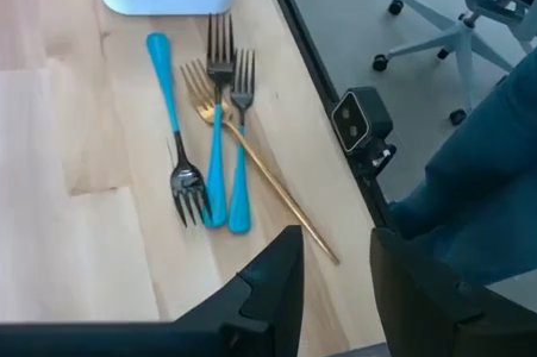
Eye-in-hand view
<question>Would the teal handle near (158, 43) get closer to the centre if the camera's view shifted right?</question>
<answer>No</answer>
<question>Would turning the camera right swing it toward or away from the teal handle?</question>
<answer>Away from</answer>
